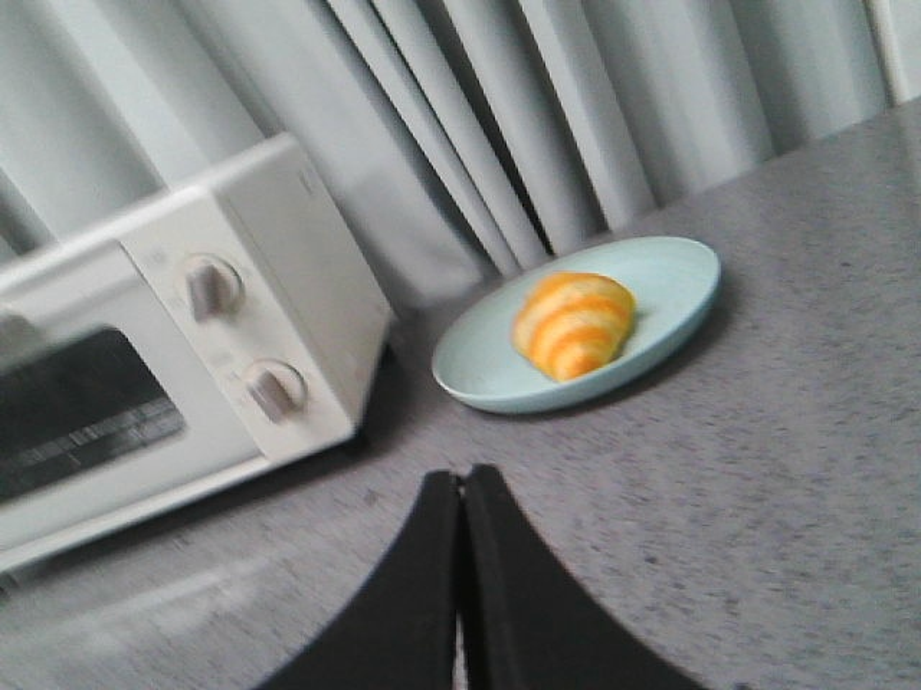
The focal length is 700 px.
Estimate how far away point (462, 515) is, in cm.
9.5
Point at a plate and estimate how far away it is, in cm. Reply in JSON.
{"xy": [669, 273], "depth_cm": 49.3}
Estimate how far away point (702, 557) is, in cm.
27.7
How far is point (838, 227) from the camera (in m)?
0.466
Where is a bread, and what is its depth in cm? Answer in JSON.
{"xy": [573, 324], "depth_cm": 42.8}
